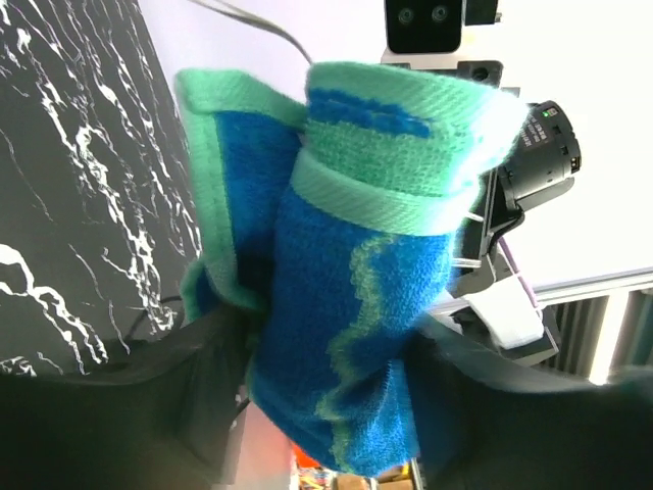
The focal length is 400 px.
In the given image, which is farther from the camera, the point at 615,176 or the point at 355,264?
the point at 615,176

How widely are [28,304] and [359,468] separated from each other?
0.779 ft

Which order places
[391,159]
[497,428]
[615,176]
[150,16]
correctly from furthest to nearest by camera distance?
[615,176] → [150,16] → [391,159] → [497,428]

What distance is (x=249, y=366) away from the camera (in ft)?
0.417

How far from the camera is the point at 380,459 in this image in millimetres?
123

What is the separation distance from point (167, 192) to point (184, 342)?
1.446 ft

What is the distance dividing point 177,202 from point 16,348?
303 mm

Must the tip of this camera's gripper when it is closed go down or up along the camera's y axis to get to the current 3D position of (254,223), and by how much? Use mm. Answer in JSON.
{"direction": "up", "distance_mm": 26}

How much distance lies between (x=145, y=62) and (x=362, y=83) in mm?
516

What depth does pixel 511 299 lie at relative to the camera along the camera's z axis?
399 millimetres

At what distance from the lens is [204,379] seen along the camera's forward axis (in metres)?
0.088

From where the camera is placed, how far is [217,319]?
0.108 metres

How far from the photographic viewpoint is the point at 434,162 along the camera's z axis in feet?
0.262

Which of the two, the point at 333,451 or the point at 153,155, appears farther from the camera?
the point at 153,155

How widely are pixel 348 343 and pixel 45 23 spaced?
0.374 metres

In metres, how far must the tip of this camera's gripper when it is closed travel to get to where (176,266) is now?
0.372

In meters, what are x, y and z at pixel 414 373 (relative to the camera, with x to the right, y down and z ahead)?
(0.024, 0.034, 0.110)

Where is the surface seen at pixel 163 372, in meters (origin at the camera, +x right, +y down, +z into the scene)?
(-0.030, 0.022, 0.071)

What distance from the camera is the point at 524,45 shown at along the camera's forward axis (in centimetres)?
61.0

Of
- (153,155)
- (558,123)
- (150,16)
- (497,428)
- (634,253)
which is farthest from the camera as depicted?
(634,253)

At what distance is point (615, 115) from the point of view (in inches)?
26.69

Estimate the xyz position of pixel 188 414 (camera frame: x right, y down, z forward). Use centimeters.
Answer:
(-2.8, 3.3, 7.9)

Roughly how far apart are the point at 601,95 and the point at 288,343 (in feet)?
2.547

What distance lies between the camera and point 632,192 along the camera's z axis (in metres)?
0.756

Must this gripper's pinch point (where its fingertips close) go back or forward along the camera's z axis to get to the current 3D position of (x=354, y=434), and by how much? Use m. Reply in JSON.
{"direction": "back", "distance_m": 0.032}

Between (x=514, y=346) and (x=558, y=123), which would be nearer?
(x=558, y=123)

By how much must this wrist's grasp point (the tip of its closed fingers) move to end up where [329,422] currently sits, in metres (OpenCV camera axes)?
(0.002, 0.032, -0.031)
